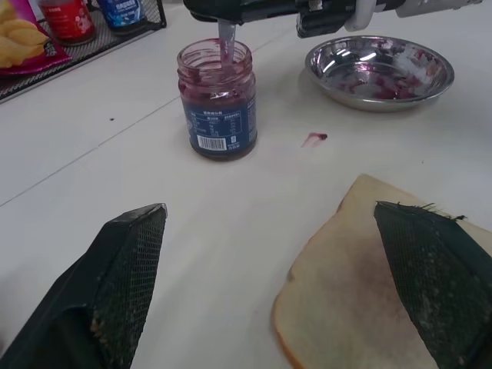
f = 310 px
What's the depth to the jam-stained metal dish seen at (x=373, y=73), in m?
0.335 m
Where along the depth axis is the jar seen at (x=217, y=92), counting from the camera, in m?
0.206 m
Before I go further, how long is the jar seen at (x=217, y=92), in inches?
3.5 in
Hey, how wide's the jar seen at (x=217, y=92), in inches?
2.1 in
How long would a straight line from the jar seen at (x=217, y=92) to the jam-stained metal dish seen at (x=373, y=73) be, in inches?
8.4 in
